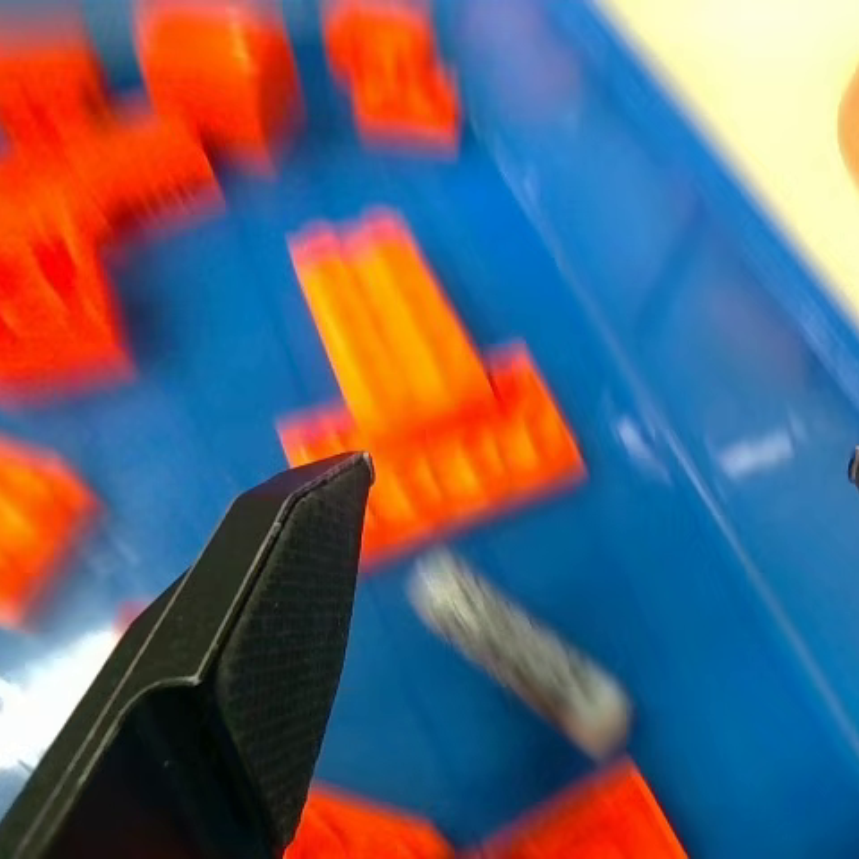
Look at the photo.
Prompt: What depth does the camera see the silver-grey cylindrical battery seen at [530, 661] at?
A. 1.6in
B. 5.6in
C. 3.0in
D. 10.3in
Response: B.

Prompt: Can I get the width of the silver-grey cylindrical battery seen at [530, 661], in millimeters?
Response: 15mm

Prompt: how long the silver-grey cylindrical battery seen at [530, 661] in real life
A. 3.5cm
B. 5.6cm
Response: B.

